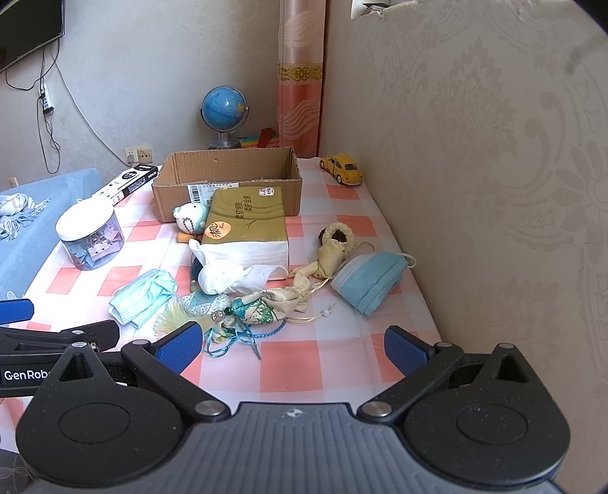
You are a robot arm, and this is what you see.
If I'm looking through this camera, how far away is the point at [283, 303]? 10.0 inches.
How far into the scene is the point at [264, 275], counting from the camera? 10.9 inches.
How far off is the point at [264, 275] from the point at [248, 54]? 49.8 inches.
